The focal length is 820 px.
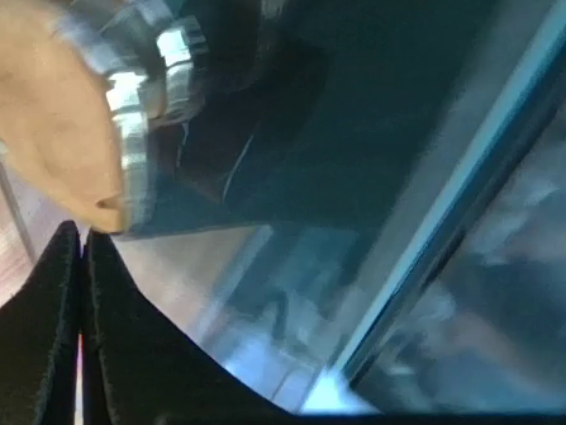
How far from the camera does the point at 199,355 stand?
90mm

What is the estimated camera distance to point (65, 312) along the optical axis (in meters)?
0.097

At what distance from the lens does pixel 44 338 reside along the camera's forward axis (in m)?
0.088

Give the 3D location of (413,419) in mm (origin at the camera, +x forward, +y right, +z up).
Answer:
(37, 5, -8)

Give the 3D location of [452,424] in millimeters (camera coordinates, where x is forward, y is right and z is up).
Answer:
(37, 7, -9)

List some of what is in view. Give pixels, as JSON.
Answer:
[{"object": "tan knob", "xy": [34, 89]}]

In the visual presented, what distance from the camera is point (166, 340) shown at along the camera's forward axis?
0.092m

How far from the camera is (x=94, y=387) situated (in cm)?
7.8

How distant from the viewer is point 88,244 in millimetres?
127

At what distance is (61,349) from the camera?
0.086 metres

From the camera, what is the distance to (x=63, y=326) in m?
0.093
